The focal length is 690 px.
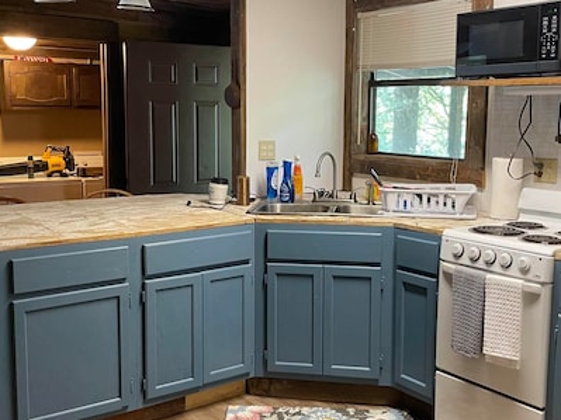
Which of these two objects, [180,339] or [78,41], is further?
[78,41]

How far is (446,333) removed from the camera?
2935 millimetres

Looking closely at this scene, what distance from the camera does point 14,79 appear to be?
675 cm

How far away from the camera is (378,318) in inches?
128

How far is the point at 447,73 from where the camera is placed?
3.73 m

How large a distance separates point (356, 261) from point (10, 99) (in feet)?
15.9

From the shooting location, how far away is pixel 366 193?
12.7 ft

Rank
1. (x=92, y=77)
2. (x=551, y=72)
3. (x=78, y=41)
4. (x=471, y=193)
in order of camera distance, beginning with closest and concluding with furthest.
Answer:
(x=551, y=72), (x=471, y=193), (x=78, y=41), (x=92, y=77)

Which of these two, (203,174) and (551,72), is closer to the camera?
(551,72)

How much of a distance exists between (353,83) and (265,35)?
643mm

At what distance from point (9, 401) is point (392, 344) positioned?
66.8 inches

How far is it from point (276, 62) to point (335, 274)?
136cm

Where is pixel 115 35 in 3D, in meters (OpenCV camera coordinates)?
(-1.22, -1.29, 5.07)

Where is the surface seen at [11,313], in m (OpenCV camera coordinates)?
(-1.04, 0.40, 2.66)

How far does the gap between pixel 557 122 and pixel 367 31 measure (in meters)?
1.34

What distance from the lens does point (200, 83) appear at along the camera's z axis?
16.8ft

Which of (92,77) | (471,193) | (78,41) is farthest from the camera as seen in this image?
(92,77)

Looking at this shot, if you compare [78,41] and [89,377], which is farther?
[78,41]

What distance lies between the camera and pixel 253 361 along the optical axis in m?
3.39

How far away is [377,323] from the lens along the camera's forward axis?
3.27 meters

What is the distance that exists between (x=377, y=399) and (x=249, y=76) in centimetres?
186

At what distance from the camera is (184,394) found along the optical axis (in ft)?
10.5

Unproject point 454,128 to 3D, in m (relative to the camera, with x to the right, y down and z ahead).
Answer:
(0.93, -0.44, 3.67)
